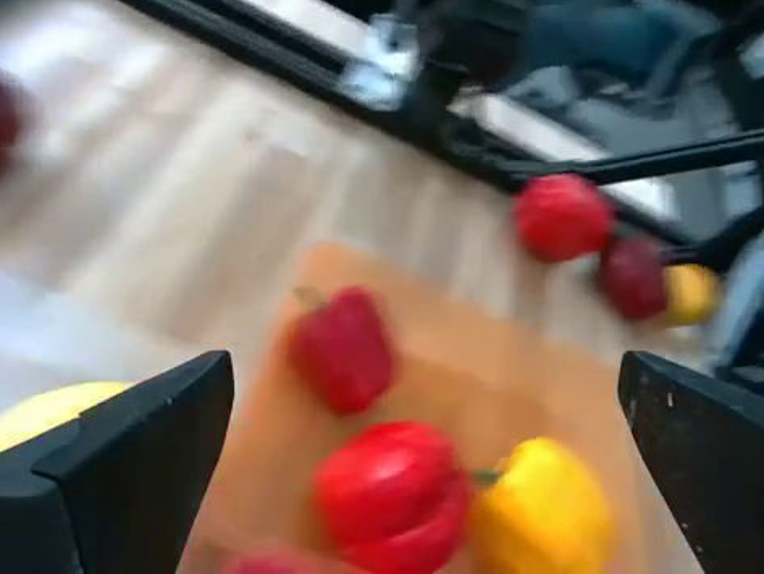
[INFO] measured depth of the yellow lemon seen at <49, 409>: 232 mm
[INFO] measured depth of the yellow bell pepper seen at <540, 511>: 293 mm
[INFO] measured depth of the red pepper seen at <393, 482>: 252 mm
[INFO] measured depth of the maroon apple seen at <630, 275>: 495 mm
[INFO] Euclidean the maroon apple seen at <630, 275>–the yellow bell pepper seen at <540, 511>: 284 mm
[INFO] real length of the maroon apple seen at <630, 275>: 82 mm
[INFO] the yellow lemon seen at <49, 409> → the red pepper seen at <393, 482> length: 160 mm
